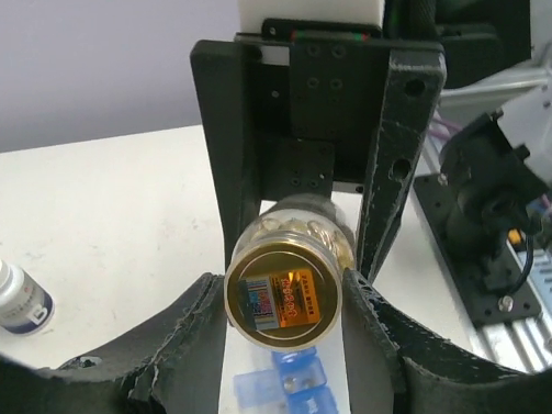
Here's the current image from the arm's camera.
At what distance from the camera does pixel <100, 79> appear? Its depth is about 60.0 cm.
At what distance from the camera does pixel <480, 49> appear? Its depth is about 23.8 cm.
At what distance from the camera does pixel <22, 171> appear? Its depth is about 58.7 cm.
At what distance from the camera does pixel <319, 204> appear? Its depth is about 19.0 cm.
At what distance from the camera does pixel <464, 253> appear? Its depth is about 44.5 cm.
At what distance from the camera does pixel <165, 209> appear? Its depth is about 52.8 cm.
